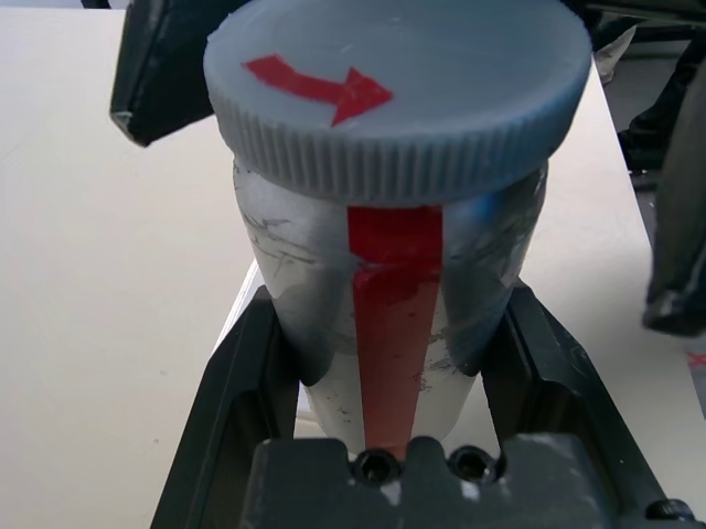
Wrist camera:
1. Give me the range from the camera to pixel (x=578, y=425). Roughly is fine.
The depth of pixel (x=578, y=425) is 73 mm.
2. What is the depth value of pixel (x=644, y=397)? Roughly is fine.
Relative to the camera, pixel (x=644, y=397) sits at a depth of 245 mm.
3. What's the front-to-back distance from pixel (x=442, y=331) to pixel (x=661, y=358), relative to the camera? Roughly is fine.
The additional distance from the camera to pixel (x=661, y=358), beyond pixel (x=442, y=331), is 185 mm.
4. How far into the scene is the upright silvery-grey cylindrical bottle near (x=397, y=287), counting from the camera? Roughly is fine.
From the lens, the upright silvery-grey cylindrical bottle near (x=397, y=287) is about 66 mm away.
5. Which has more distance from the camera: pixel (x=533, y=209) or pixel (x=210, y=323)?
Out of pixel (x=210, y=323) and pixel (x=533, y=209), the one further from the camera is pixel (x=210, y=323).
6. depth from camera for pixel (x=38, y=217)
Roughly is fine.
From the lens, pixel (x=38, y=217) is about 353 mm away.
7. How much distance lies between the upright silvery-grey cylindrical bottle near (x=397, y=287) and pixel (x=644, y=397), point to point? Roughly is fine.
Taking depth into account, the upright silvery-grey cylindrical bottle near (x=397, y=287) and pixel (x=644, y=397) are 250 mm apart.
